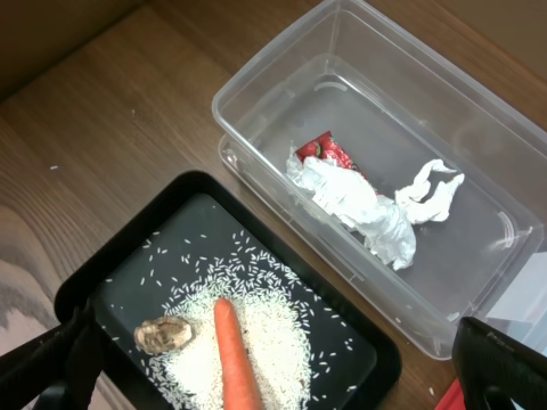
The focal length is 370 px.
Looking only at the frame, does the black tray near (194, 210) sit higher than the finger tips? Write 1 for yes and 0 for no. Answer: 1.
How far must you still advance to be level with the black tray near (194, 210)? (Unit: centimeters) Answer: 27.8 centimeters.
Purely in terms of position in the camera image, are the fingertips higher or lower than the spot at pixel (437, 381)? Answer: Higher.
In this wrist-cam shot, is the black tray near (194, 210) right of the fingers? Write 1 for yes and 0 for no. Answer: 0
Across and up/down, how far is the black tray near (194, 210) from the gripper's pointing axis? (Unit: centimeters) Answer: Left 8.8 centimeters, then down 10.4 centimeters.
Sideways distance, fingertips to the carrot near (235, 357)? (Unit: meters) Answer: Left 0.037 meters.
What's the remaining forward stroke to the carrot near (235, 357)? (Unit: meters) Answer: 0.164 meters.
